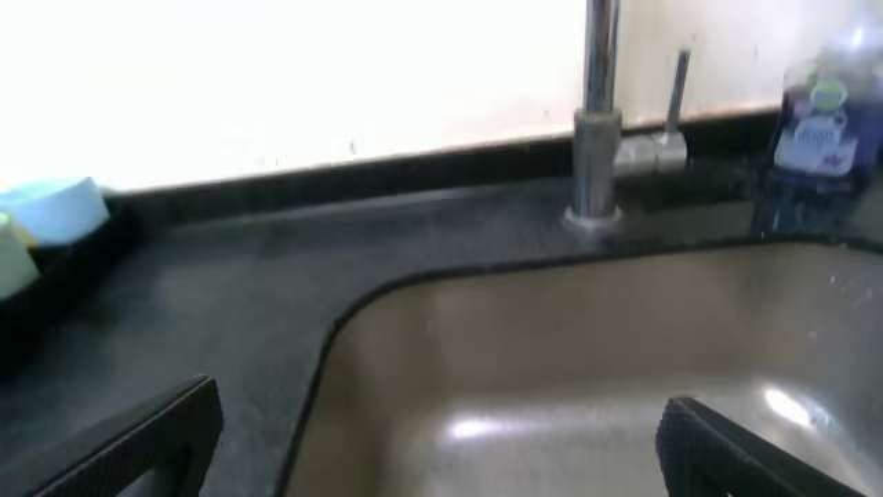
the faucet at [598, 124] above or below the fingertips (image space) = above
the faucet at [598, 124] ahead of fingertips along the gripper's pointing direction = 11.8 inches
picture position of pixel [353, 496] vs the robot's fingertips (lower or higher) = lower
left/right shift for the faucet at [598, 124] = right by 4.7 inches
